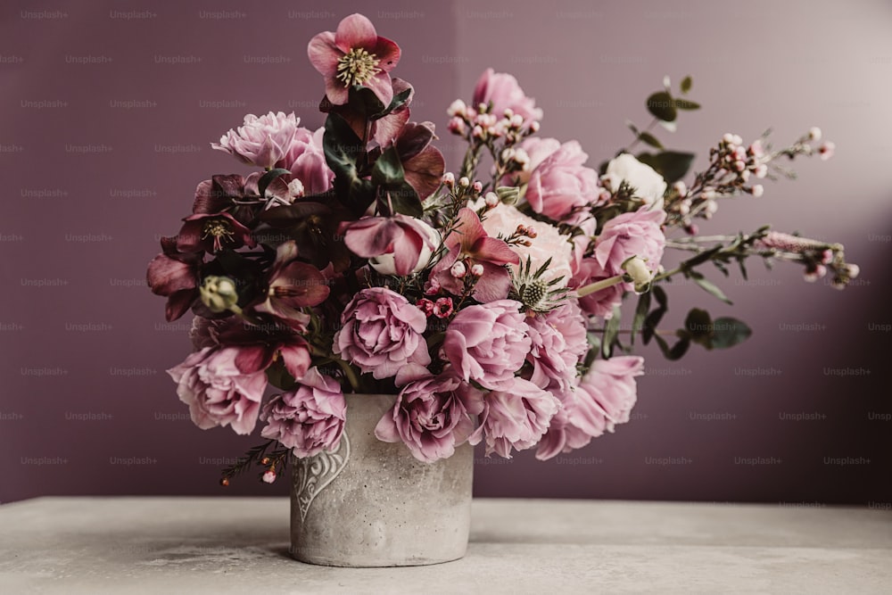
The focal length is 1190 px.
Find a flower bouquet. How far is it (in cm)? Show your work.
Pixel: (442, 282)
Edges: (169, 319), (828, 153)
Apparent span = sqrt((828 - 169)^2 + (319 - 153)^2) = 680 px
Physical span ≈ 48.0 cm
Depth = focal length * physical span / apparent span = 1190 * 48.0 / 680 = 84.0 cm
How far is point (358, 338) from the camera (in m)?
0.816
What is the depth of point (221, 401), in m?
0.784
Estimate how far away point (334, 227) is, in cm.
81.4
